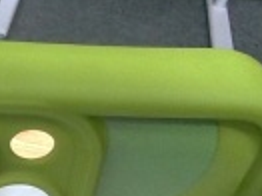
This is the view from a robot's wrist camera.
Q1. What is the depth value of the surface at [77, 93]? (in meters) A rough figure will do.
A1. 0.07 meters.

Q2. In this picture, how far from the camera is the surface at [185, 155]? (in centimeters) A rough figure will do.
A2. 8 centimeters.

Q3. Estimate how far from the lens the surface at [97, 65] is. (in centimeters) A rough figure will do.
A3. 7 centimeters.

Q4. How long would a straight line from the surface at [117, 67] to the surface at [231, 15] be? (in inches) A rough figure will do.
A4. 69 inches.

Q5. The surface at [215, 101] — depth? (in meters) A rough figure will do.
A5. 0.07 meters.

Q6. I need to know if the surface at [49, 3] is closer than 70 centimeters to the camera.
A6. Nope.

